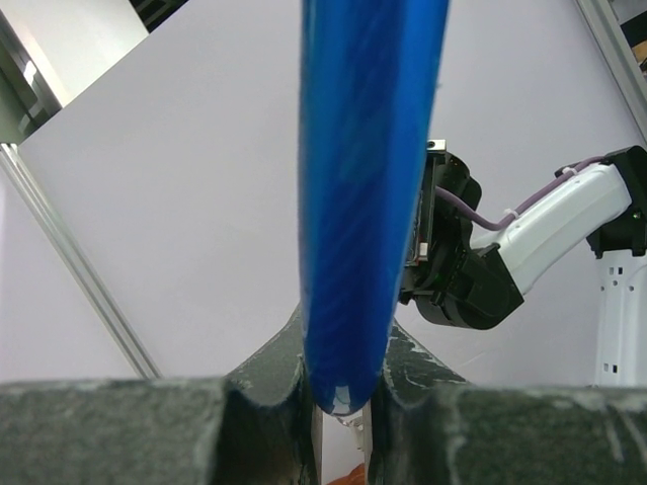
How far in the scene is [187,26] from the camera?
2.536 feet

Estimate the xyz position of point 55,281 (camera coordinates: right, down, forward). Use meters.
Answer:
(-0.522, 0.077, 0.883)

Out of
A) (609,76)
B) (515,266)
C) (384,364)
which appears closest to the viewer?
(384,364)

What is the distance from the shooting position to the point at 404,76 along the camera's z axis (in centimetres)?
4.9

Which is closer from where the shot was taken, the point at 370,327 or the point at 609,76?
the point at 370,327

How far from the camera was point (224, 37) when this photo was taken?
0.76 m

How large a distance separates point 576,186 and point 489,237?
4.40 inches

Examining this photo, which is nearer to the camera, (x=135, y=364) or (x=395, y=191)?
(x=395, y=191)

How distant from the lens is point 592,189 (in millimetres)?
412

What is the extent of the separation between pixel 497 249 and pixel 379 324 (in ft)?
1.11

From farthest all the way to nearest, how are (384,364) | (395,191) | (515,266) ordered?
(515,266) → (384,364) → (395,191)

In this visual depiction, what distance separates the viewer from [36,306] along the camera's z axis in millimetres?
828

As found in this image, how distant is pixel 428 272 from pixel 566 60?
48.7 centimetres

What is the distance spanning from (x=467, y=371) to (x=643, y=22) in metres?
0.68

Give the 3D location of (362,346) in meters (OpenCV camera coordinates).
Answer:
(0.007, 0.017, 0.071)

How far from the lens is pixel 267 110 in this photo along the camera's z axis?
772mm

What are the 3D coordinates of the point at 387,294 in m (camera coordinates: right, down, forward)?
(0.010, 0.008, 0.066)

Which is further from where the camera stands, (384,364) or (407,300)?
(407,300)

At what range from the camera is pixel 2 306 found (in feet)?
2.55

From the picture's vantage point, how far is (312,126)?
53 millimetres

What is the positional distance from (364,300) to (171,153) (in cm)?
83.9

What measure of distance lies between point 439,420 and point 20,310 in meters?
0.94

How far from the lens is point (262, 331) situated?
0.87 meters
